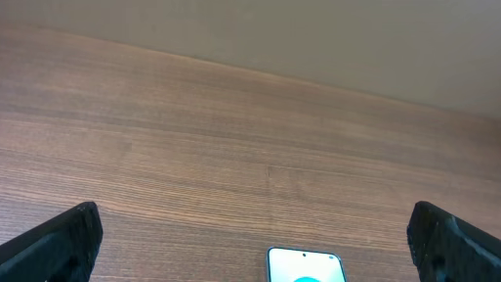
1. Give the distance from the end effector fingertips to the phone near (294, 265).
Around 206 mm, I'd say.
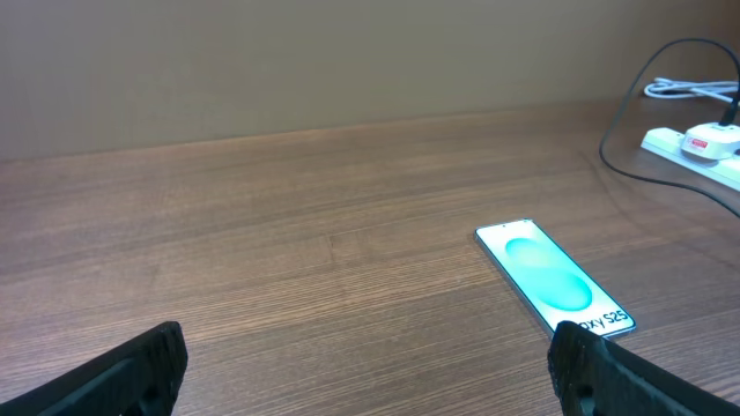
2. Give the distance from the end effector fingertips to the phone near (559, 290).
Around 279 mm, I'd say.
